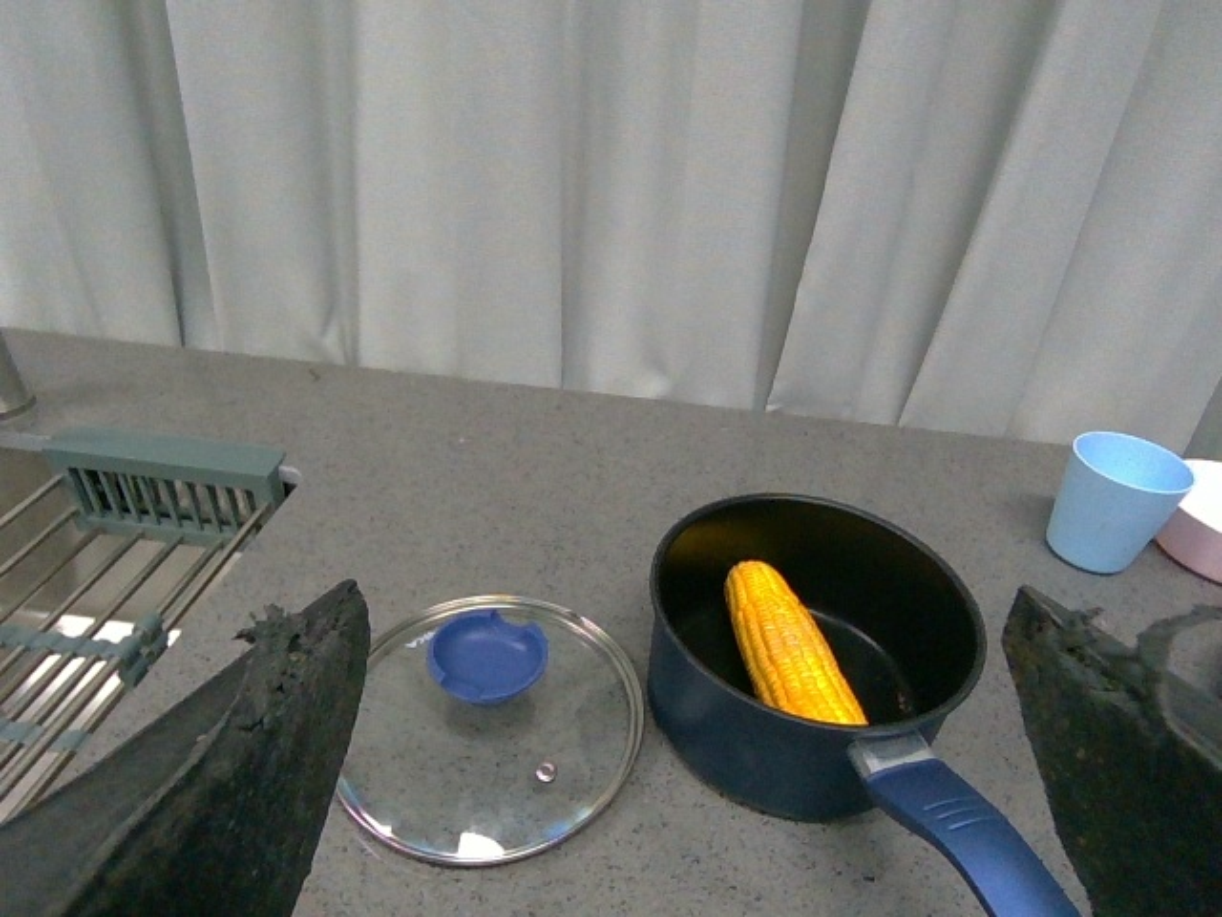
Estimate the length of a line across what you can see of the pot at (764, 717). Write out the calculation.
Physical span ≈ 15.2 cm
Edge pixels: (827, 820), (942, 560)
Apparent span = √((942 - 827)² + (820 - 560)²) = 284 px
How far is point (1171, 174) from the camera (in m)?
0.578
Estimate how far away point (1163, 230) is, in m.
0.599
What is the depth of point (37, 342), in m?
0.765
